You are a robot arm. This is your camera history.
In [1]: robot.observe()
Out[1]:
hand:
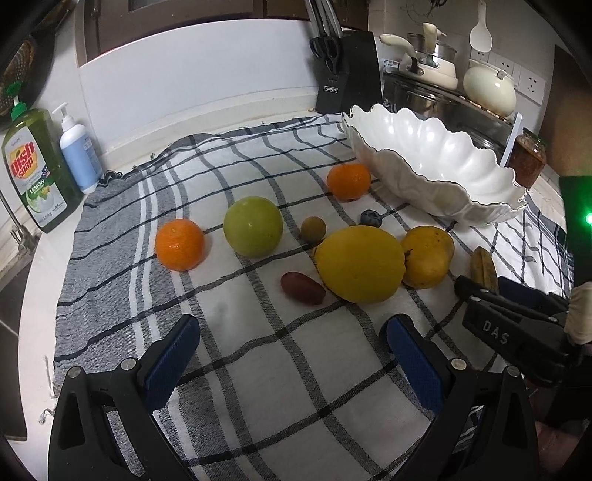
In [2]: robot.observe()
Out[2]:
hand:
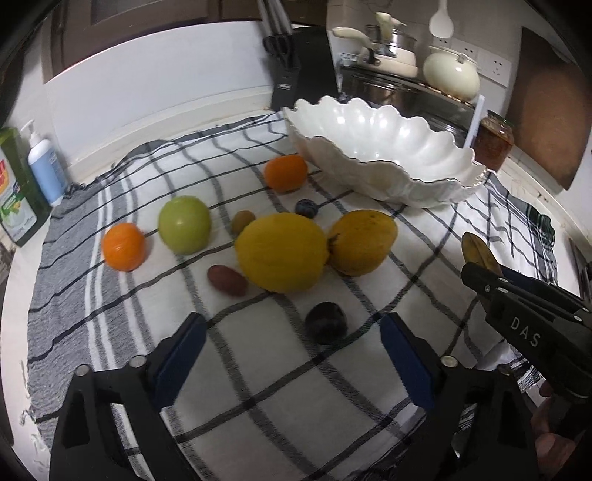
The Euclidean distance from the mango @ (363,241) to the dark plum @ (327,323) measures 6.2 cm.
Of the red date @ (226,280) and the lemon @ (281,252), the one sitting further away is the red date.
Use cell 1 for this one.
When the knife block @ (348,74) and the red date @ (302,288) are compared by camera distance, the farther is the knife block.
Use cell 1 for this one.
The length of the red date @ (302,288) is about 3.4 cm.
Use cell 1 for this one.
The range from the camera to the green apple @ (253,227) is 16.5 cm.
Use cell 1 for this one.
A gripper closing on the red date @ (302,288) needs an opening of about 2.0 cm.
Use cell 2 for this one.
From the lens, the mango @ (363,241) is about 15.6 cm away.
